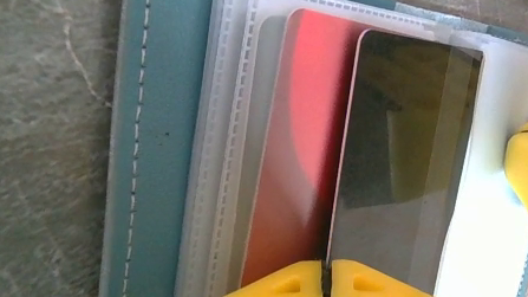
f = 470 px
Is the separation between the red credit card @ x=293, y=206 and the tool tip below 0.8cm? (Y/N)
N
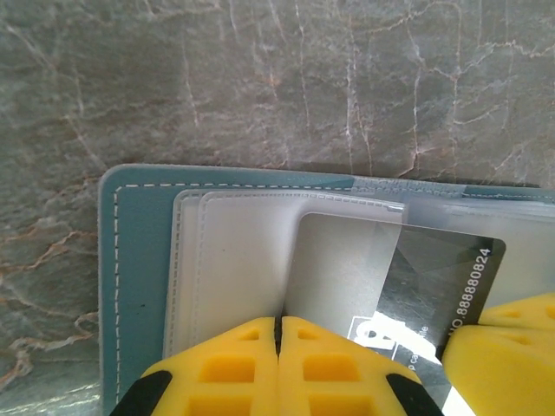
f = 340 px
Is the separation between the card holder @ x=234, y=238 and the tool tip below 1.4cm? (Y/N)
N
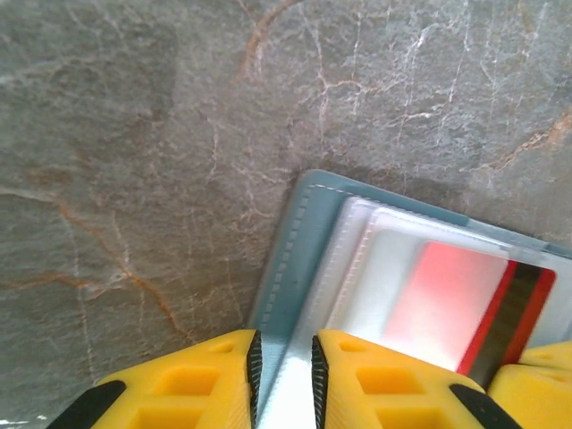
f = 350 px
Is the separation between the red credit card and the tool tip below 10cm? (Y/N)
Y
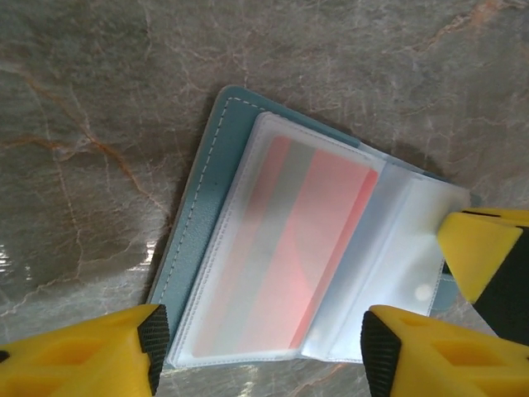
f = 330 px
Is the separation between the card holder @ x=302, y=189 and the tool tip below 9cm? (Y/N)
Y
